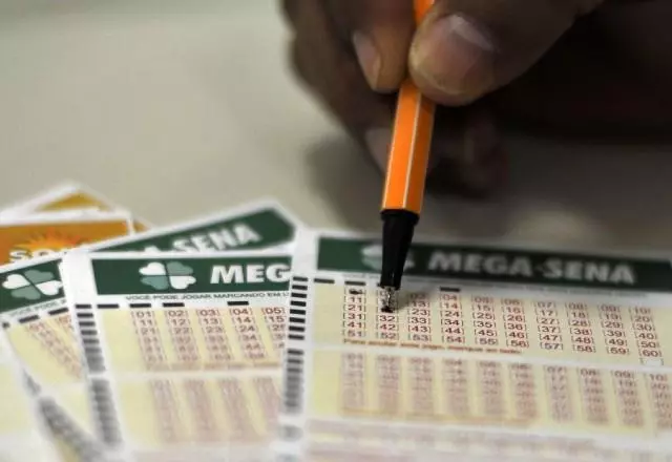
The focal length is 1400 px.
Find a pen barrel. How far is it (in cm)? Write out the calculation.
Location: (408, 150)
Endpoints: (402, 209), (412, 81)
Size in pixels = √((412 - 402)² + (209 - 81)²) = 128 px
True size ≈ 2.7 cm
Depth = focal length × true size / size in pixels = 1400 × 2.7 / 128 = 29.5 cm
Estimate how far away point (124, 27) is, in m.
0.402
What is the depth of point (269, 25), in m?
0.409
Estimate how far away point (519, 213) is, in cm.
33.1
